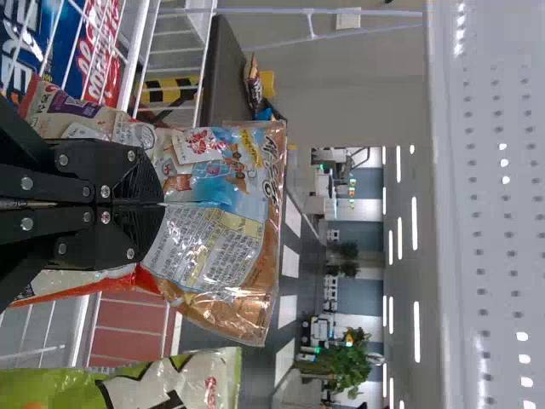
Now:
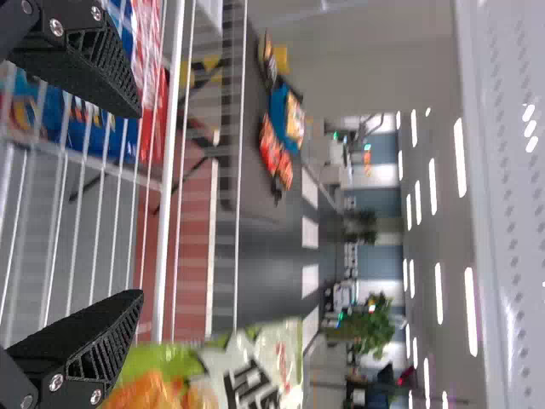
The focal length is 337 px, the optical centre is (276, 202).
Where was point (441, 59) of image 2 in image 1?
[424, 95]
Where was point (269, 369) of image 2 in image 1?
[193, 405]
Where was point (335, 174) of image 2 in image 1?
[320, 204]
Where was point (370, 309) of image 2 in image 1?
[348, 345]
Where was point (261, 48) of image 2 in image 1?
[246, 70]
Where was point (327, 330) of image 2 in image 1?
[302, 364]
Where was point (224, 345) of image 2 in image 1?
[139, 375]
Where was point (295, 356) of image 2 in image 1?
[229, 392]
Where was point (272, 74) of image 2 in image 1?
[257, 95]
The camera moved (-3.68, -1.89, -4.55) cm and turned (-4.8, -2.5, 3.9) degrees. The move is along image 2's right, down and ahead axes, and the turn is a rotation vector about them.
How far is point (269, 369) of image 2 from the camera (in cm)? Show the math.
Match in image 1: (193, 405)
Lens distortion: small
With the camera's turn undone = (193, 405) rotated by (4.8, 2.5, -3.9) degrees = (224, 371)
Disparity in x = 224 - 269 = -45 px
Pixels from centre = 224 - 276 = -52 px
Depth = (focal length × move right - pixels from centre × move ahead) / disparity = (337 × (-3.68) - (-52) × (-4.55)) / (-45) = (-1240.16 - 236.6) / (-45) = -1476.76 / (-45) = 32.8 cm
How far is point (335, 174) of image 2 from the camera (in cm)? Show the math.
Match in image 1: (320, 204)
Lens distortion: small
With the camera's turn undone = (320, 204) rotated by (4.8, 2.5, -3.9) degrees = (334, 172)
Disparity in y = 172 - 174 = -2 px, too small to triangulate
Depth by eye ≈ 692.7 cm
